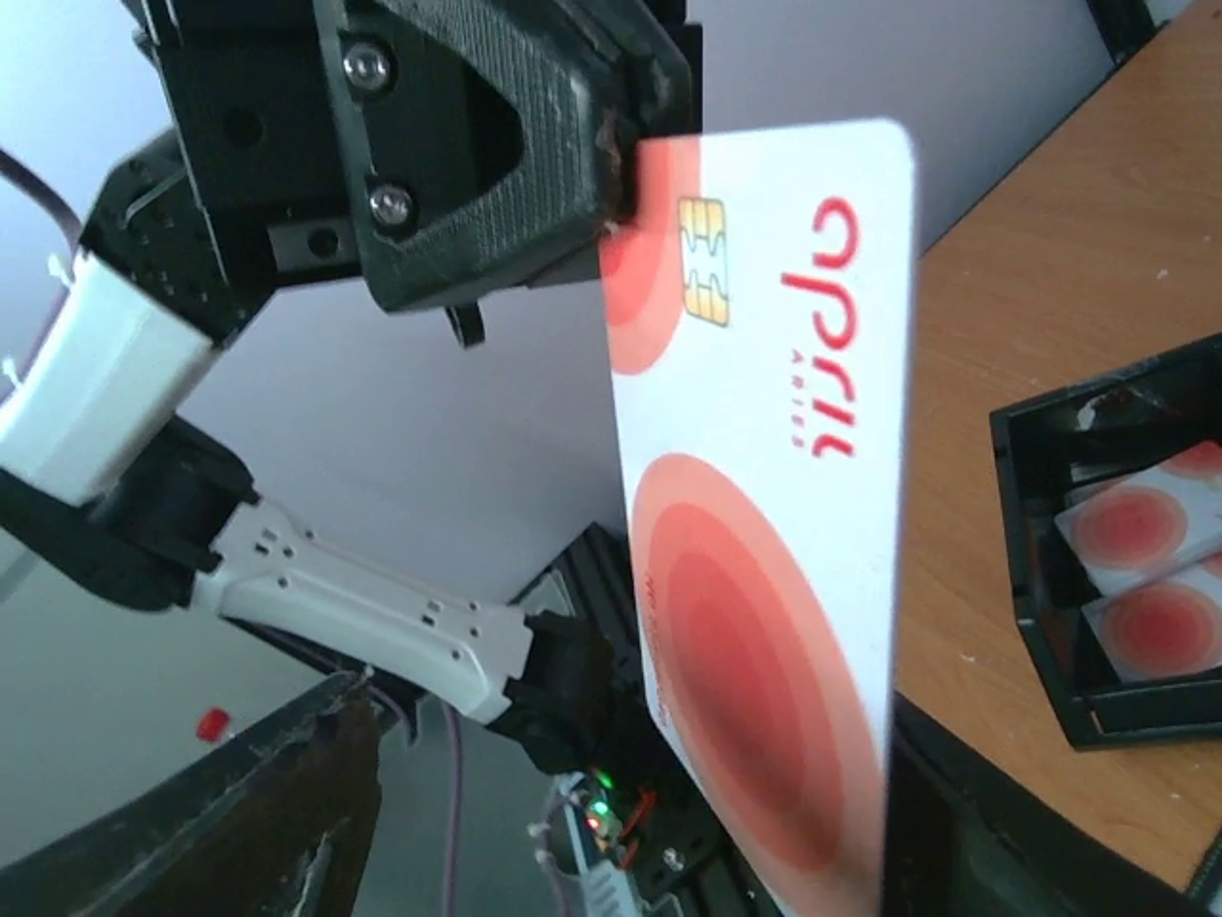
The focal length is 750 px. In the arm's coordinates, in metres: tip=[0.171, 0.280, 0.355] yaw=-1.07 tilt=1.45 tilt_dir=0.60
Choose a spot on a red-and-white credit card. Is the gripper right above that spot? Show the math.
Red-and-white credit card: at (757, 277)
Going straight down, the gripper lands at: (680, 751)
Gap right in the image ≈ 0.046 m
Gap up in the image ≈ -0.001 m
Image right, in the arm's axes = (cos(yaw), sin(yaw)) = (cos(-1.07), sin(-1.07)) = (0.480, -0.877)
Image up, in the arm's axes = (-sin(yaw), cos(yaw)) = (0.877, 0.480)
Move = gap right × image right + gap up × image up = 0.046 × (0.480, -0.877) + (-0.001) × (0.877, 0.480) = (0.021, -0.041) m
Target = tip + move = (0.171, 0.280) + (0.021, -0.041) = (0.192, 0.239) m
Length of the move = √(0.021² + (-0.041)²) = 0.046 m
Lined up (within 0.02 m)? 0.046 ≥ 0.02, so no
